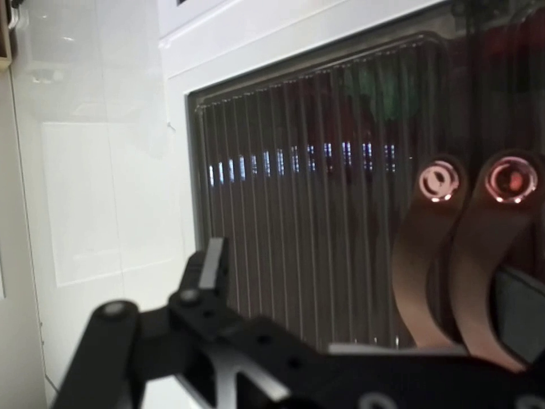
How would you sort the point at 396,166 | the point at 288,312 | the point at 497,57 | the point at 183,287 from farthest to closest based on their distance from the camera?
the point at 288,312 > the point at 396,166 > the point at 497,57 > the point at 183,287

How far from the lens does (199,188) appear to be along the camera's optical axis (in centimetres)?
29.3

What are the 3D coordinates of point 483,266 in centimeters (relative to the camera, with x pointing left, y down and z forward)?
(-7.2, 2.1, 14.3)

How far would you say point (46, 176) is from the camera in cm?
154.8

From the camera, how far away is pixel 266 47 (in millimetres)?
224

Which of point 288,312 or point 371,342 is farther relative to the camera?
point 288,312

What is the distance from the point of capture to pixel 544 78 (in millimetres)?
136

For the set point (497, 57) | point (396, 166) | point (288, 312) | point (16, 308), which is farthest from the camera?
point (16, 308)

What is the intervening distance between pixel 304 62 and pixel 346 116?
3.7 centimetres

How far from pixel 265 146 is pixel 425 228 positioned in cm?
10.9

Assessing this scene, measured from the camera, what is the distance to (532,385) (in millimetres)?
78

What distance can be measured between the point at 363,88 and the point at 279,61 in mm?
56

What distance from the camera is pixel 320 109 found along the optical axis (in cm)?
20.4

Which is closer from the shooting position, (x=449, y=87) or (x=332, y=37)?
(x=449, y=87)

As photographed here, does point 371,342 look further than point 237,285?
No

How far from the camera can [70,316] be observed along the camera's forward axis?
4.966ft

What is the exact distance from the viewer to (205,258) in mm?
140

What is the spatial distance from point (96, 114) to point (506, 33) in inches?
44.76

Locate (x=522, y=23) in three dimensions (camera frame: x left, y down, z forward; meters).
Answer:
(-0.082, -0.059, 0.139)

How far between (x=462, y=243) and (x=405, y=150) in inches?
1.77

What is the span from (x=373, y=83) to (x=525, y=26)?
2.28 inches

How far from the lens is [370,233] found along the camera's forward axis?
0.192 m

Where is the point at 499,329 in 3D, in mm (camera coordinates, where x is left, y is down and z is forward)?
(-73, 40, 136)
